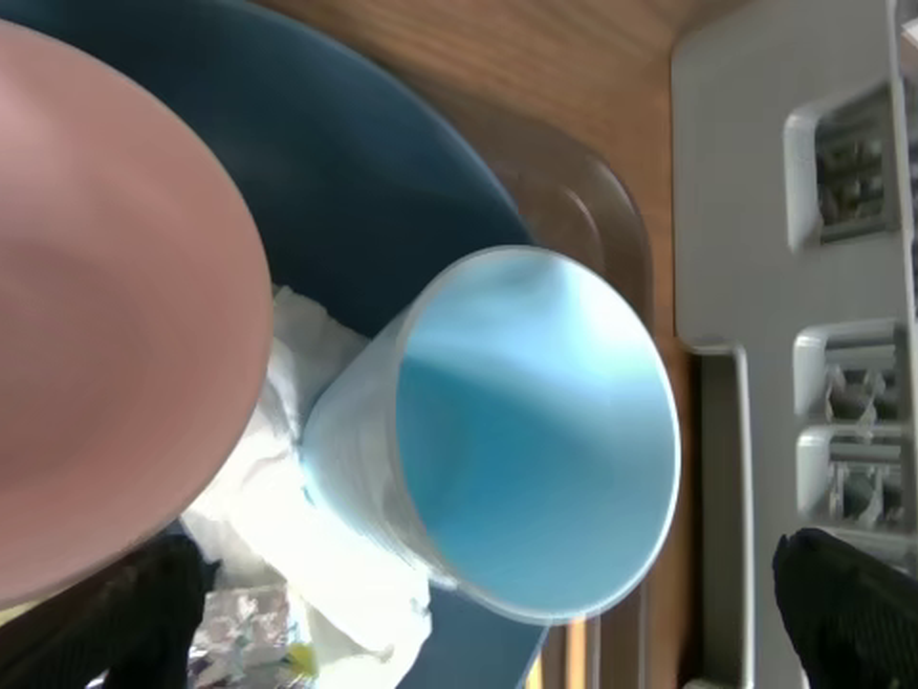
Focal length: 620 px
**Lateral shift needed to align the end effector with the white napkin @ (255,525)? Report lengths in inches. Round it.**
left: 2

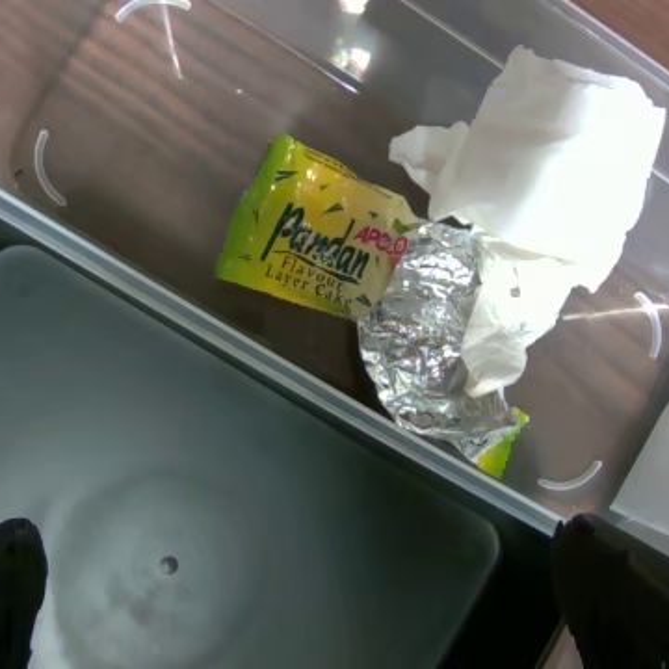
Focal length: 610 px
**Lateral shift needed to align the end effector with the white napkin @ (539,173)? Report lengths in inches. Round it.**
right: 3

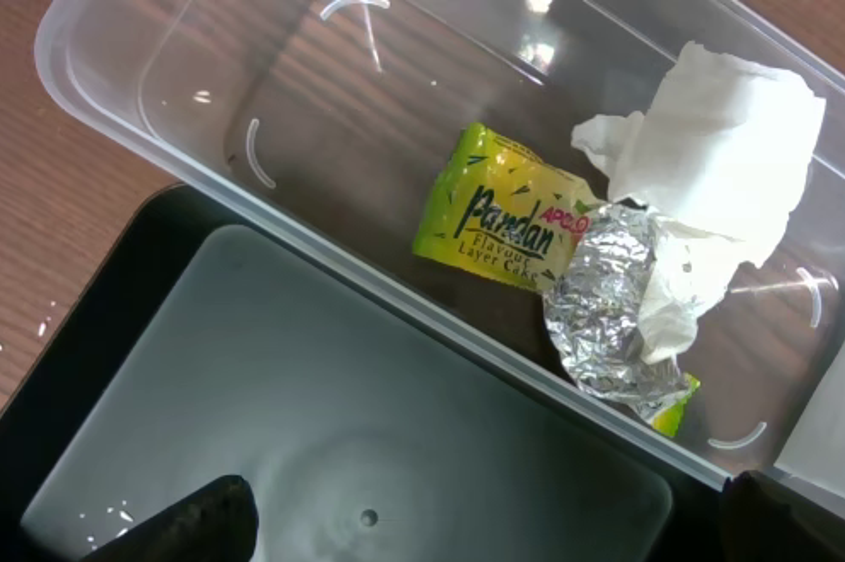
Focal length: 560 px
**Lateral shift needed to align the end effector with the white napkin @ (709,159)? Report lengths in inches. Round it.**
right: 3

